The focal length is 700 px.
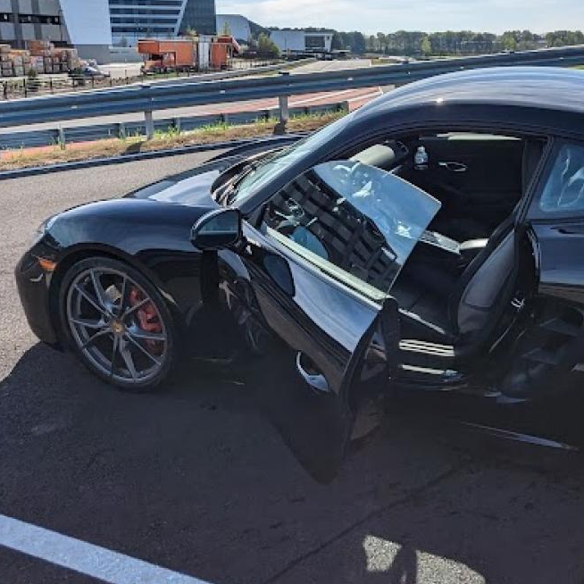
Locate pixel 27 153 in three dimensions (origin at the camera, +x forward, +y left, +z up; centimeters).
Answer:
(1095, 403, 215)

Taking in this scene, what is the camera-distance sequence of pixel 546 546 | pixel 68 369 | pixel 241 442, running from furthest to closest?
1. pixel 68 369
2. pixel 241 442
3. pixel 546 546

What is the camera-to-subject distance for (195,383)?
11.5 ft

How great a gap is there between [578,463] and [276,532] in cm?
117

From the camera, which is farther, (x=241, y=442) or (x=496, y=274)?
(x=241, y=442)

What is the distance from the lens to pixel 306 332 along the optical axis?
2498mm

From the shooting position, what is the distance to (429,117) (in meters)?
2.54

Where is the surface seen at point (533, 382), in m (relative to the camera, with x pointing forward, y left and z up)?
(2.38, -0.83, -0.31)

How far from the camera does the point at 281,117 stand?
421 inches

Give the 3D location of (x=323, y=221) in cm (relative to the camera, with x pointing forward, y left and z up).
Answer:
(270, -12, 27)

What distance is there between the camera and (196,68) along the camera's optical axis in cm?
6594

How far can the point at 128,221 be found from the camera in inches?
127

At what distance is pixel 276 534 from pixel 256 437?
59 centimetres

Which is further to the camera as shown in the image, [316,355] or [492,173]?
[492,173]

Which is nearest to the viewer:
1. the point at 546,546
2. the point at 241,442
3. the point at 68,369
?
the point at 546,546

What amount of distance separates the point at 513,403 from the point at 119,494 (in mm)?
1511

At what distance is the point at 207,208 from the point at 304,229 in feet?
2.03

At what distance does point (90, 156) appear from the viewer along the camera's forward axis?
9541 mm

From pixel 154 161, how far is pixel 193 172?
17.7 ft

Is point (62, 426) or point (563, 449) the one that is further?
point (62, 426)

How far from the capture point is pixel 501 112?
8.04 ft

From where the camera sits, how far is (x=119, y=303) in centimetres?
336

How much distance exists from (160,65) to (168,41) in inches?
124
